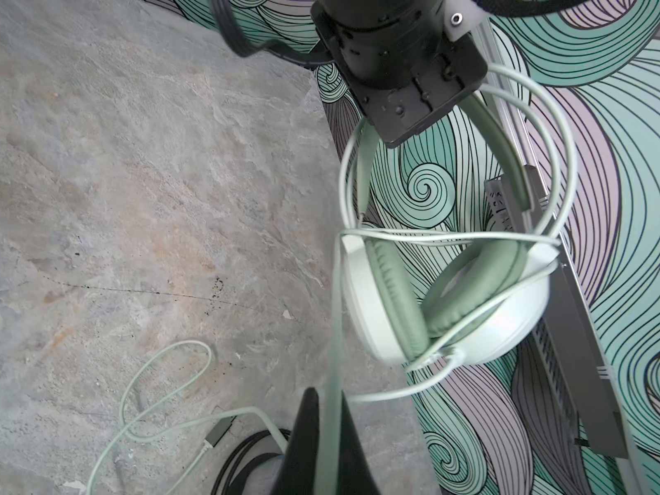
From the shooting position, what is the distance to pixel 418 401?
0.748 meters

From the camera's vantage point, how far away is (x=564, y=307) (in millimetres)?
403

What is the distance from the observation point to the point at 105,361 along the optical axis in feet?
1.051

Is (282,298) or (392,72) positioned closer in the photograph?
(392,72)

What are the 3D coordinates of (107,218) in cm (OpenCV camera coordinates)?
(-29.1, -3.6, 35.4)

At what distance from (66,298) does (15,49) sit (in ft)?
0.964

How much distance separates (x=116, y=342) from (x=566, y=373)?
607mm

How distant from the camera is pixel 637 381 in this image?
0.482 meters

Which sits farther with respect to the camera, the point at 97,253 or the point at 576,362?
the point at 576,362

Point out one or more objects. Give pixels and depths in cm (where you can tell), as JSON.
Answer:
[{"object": "mint-green headphones", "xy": [450, 300], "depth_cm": 21.4}, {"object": "white cable", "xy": [167, 386]}, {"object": "grey table", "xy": [87, 192], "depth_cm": 34.5}]

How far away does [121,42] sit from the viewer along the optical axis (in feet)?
1.380

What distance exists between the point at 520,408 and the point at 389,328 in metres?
0.592

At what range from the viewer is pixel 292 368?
49.9 cm

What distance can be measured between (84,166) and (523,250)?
48.8 cm

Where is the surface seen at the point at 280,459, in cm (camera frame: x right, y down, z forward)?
(-7.8, 30.8, 43.5)

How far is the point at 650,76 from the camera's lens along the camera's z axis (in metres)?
0.423

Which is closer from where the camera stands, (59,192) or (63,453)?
(63,453)

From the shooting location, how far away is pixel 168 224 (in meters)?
0.406
